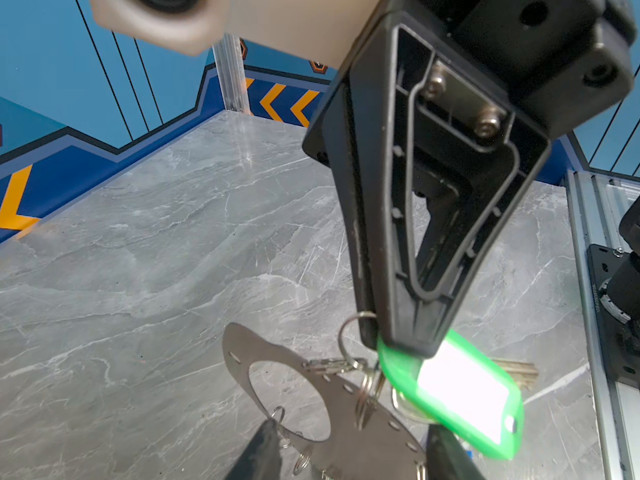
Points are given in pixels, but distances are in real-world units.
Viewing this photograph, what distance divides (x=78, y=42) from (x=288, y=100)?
378 millimetres

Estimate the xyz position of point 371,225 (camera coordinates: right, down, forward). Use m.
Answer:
(0.014, -0.004, 0.091)

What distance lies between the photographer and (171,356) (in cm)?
36.0

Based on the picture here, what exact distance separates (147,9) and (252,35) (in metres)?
0.035

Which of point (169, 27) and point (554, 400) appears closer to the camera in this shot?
point (169, 27)

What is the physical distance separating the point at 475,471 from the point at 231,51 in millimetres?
849

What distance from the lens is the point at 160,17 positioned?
3.84 inches

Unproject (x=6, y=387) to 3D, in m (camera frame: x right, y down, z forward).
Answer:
(-0.285, 0.127, 0.346)

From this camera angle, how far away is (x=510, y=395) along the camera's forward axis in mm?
91

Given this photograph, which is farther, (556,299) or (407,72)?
(556,299)

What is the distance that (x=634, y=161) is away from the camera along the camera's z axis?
1.767 ft

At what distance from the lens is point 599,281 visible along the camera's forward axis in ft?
1.297

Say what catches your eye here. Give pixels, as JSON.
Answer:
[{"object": "grey oval keyring", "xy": [354, 445]}]

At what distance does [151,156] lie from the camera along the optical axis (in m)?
0.644

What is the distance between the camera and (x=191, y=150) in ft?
2.160

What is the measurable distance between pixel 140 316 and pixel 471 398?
390mm

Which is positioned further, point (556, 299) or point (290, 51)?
point (556, 299)

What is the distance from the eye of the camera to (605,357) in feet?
1.078
